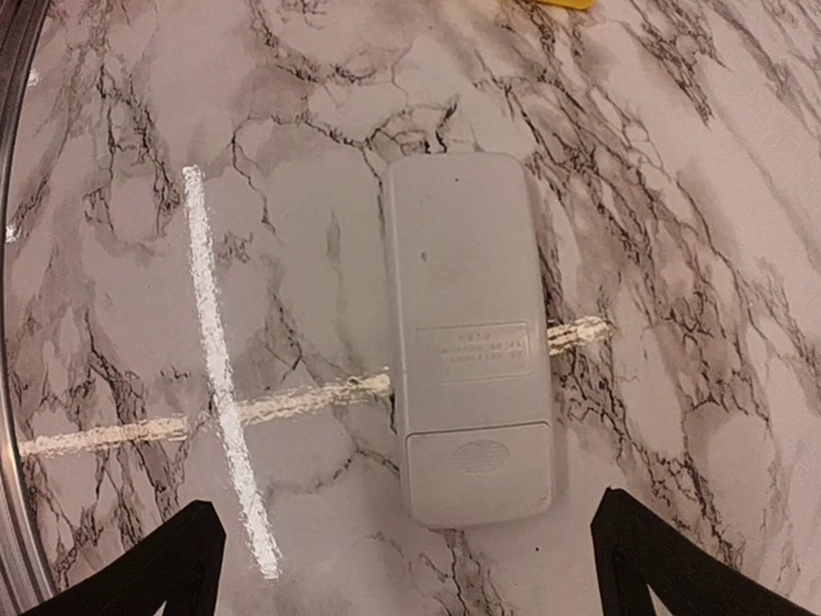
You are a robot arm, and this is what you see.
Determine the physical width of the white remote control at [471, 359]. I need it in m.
0.052 m
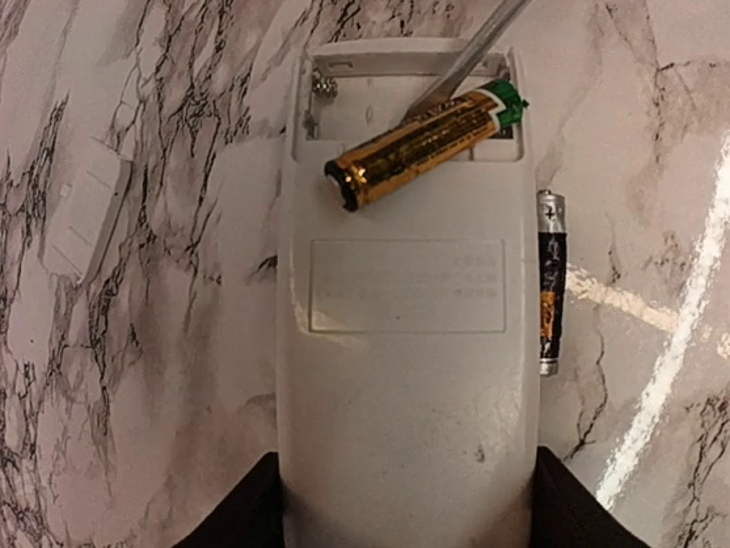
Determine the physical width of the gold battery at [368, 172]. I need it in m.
0.010 m
